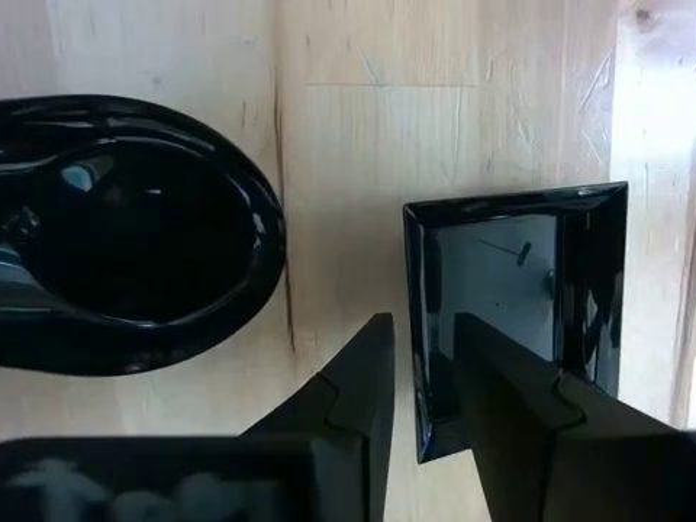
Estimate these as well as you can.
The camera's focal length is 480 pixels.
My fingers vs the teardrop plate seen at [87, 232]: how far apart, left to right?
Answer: From here, 6.4 centimetres to the left.
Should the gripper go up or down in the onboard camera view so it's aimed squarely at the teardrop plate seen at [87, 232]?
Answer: Looks like up.
